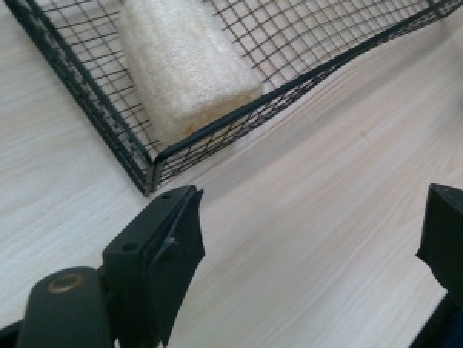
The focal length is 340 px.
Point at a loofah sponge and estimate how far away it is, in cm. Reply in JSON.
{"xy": [194, 80], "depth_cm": 16.6}
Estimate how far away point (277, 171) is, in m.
0.250
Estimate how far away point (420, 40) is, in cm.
34.9
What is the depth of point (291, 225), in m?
0.245
